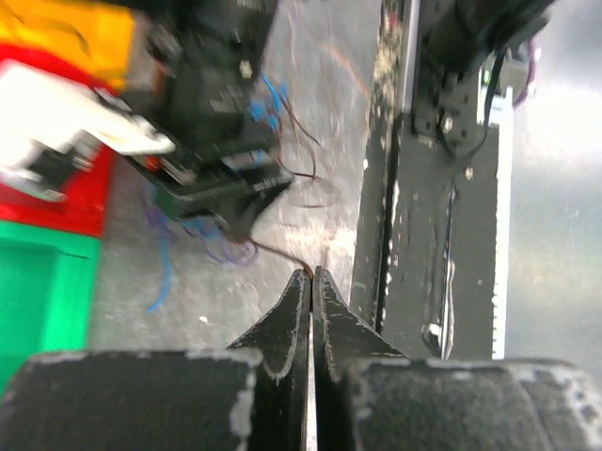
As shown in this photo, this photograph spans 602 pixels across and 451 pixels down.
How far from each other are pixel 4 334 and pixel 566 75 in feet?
2.020

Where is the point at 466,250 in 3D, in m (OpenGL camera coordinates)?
(0.164, -0.025, -0.396)

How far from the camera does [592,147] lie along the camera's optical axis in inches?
17.69

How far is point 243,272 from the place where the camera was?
14.03 inches

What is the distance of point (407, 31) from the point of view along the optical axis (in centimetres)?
43.5

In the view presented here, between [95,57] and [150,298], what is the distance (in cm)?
19.4

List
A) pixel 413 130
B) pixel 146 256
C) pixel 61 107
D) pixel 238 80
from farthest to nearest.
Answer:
1. pixel 413 130
2. pixel 146 256
3. pixel 238 80
4. pixel 61 107

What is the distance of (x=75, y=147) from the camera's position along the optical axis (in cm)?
18.7

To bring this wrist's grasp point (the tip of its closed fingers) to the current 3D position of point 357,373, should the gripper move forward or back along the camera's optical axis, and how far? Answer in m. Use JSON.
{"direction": "back", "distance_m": 0.116}

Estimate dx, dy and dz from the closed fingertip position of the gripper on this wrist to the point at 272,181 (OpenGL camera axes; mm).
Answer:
(-23, 49, -125)

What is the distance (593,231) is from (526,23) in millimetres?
249

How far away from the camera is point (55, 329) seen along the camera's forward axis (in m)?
0.283

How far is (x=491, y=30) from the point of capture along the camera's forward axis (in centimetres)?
33.1

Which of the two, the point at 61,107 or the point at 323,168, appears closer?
the point at 61,107

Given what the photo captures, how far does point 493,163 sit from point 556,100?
0.412 ft

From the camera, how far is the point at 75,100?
0.601ft

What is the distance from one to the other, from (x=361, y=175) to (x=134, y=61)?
0.233 meters

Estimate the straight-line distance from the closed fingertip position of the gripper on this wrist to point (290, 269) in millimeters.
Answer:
217

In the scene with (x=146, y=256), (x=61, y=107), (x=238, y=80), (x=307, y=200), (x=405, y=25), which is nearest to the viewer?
(x=61, y=107)

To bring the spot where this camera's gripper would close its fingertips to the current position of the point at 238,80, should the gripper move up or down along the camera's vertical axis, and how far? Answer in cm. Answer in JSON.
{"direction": "up", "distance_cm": 9.9}

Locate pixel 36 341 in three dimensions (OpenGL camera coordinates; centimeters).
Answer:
(-20.2, -8.9, -31.5)

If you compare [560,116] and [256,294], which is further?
[560,116]

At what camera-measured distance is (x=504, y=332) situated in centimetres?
38.9

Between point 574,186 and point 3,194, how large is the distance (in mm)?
551

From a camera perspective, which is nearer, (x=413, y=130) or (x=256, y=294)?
(x=256, y=294)

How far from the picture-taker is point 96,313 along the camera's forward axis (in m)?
0.330

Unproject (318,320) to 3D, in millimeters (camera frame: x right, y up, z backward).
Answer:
(4, -22, -95)
